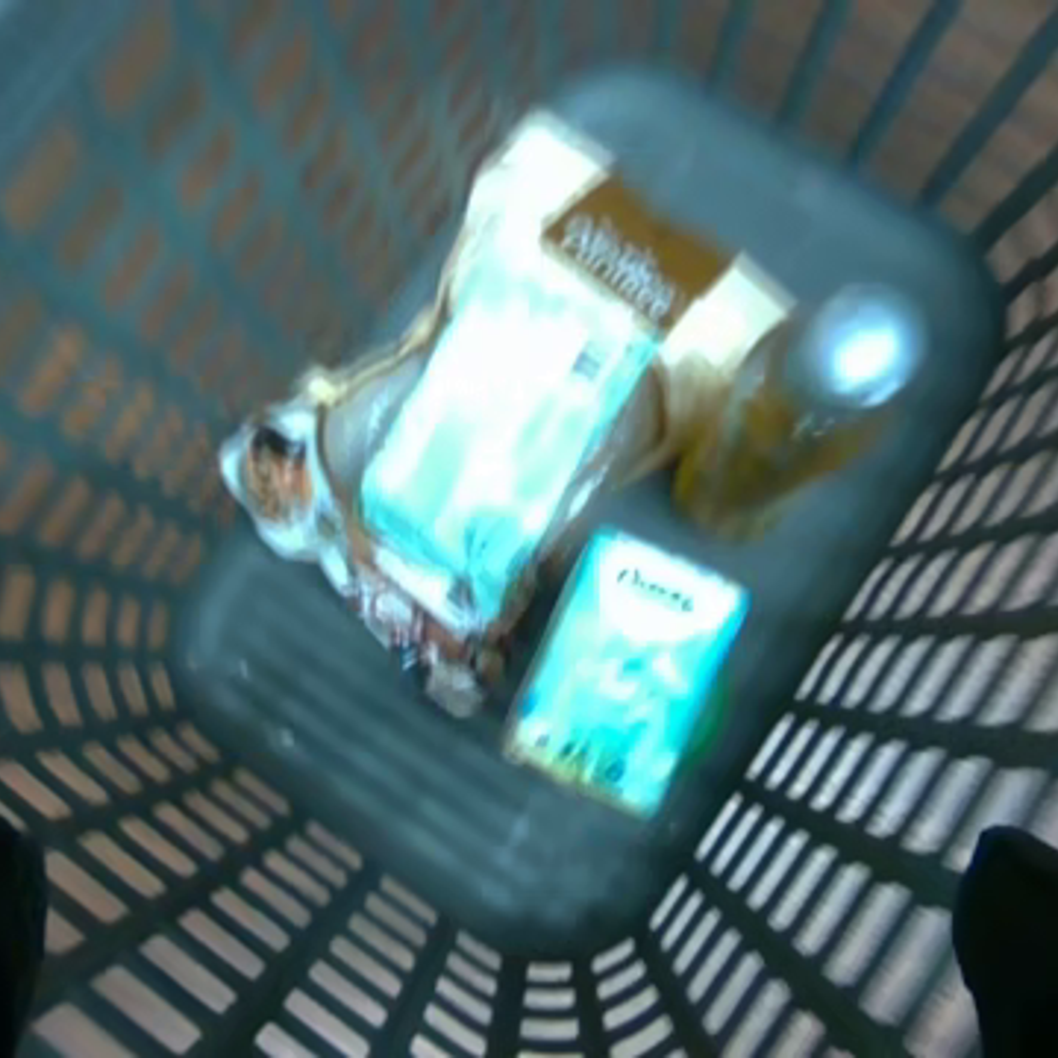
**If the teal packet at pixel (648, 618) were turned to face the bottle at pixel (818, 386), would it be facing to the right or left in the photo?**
Right

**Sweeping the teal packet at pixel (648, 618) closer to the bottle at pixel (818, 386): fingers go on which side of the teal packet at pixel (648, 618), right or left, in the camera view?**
Left

